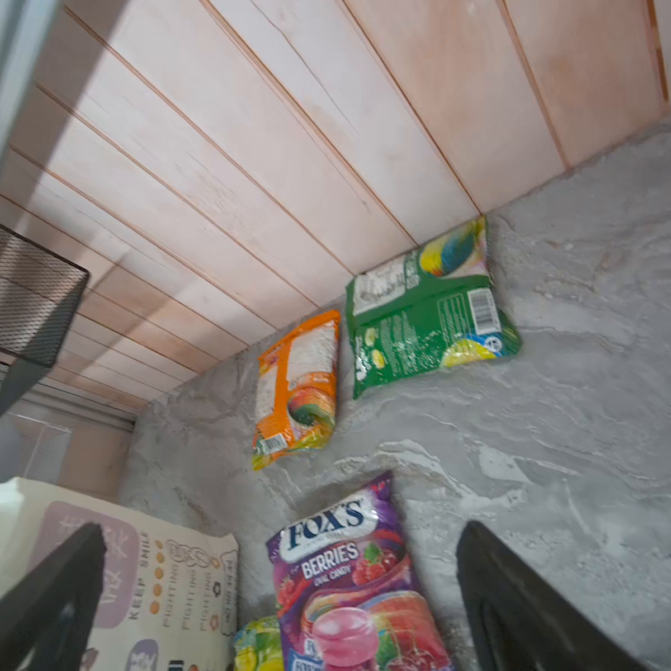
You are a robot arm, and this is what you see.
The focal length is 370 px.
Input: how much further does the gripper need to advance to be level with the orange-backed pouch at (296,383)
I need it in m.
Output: I'd say 0.298 m.
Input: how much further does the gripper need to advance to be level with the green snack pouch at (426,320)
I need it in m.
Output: I'd say 0.251 m.
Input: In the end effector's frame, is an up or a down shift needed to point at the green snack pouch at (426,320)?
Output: To aim directly at the green snack pouch at (426,320), the end effector must shift, in its own frame, down.
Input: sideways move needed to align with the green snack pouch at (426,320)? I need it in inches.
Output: 5.1 in right to line up with the green snack pouch at (426,320).
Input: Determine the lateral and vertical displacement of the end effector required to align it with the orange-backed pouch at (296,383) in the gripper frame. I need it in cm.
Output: In the end effector's frame, pointing the fingers straight at the orange-backed pouch at (296,383) calls for a shift of 1.1 cm right and 15.4 cm down.
